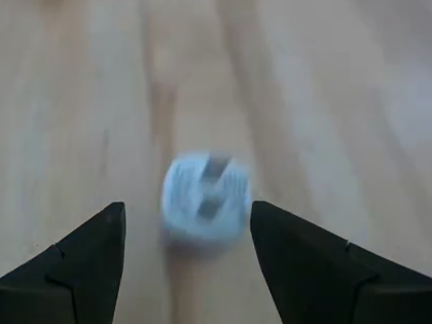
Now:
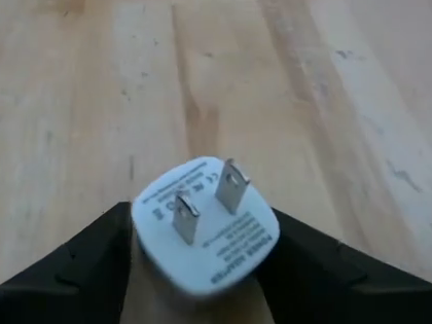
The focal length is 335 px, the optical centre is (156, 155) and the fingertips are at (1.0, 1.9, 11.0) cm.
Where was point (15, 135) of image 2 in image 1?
[8, 121]
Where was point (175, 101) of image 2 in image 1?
[141, 91]
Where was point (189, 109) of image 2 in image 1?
[153, 98]
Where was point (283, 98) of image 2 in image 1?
[228, 86]
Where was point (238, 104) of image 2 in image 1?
[191, 91]
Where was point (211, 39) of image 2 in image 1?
[173, 34]
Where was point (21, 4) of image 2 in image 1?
out of view
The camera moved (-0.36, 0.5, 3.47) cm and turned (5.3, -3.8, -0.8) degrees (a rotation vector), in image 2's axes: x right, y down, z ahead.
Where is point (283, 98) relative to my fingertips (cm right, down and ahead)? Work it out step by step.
In image 1: (228, 86)
Lens distortion: small
With the camera's turn undone = (228, 86) rotated by (-5.3, 3.8, 0.8) degrees = (251, 118)
Parallax in x = 251 - 283 = -32 px
Pixels from centre = 251 - 156 = 95 px
Depth = (focal length * move right - pixels from centre * move ahead) / parallax = (335 * (-0.36) - 95 * 3.47) / (-32) = (-120.6 - 329.65) / (-32) = -450.25 / (-32) = 14.1 cm
Right of the camera = (x - centre x) * depth / focal length = (283 - 156) * 14.1 / 335 = 5.3 cm
Down from the camera = (y - centre y) * depth / focal length = (98 - 155) * 14.1 / 335 = -2.4 cm
From the fingertips = (right, down, depth) - fingertips = (5.3, -2.4, 14.1) - (1.0, 1.9, 11.0) = (4.3, -4.3, 3.1) cm
Between the fingers? no
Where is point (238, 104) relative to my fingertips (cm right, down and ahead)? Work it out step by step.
In image 1: (191, 91)
Lens distortion: small
With the camera's turn undone = (191, 91) rotated by (-5.3, 3.8, 0.8) degrees = (214, 123)
Parallax in x = 214 - 238 = -24 px
Pixels from centre = 214 - 156 = 58 px
Depth = (focal length * move right - pixels from centre * move ahead) / parallax = (335 * (-0.36) - 58 * 3.47) / (-24) = (-120.6 - 201.26) / (-24) = -321.86 / (-24) = 13.4 cm
Right of the camera = (x - centre x) * depth / focal length = (238 - 156) * 13.4 / 335 = 3.3 cm
Down from the camera = (y - centre y) * depth / focal length = (104 - 155) * 13.4 / 335 = -2.0 cm
From the fingertips = (right, down, depth) - fingertips = (3.3, -2.0, 13.4) - (1.0, 1.9, 11.0) = (2.3, -3.9, 2.4) cm
Between the fingers? no
